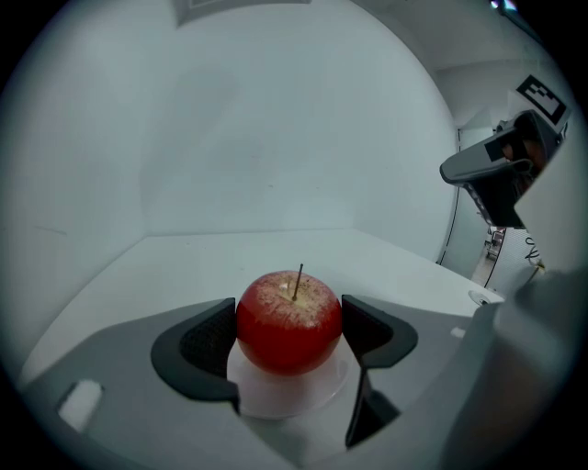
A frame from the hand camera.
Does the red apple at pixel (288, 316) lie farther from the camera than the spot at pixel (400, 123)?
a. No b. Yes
a
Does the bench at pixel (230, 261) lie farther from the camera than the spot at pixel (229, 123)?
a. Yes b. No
b
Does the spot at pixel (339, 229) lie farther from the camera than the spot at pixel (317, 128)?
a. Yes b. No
a
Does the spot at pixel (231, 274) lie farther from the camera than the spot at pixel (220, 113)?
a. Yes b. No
b
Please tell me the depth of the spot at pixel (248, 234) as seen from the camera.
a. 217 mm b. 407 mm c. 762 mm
b
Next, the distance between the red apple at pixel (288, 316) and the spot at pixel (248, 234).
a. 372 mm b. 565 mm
a
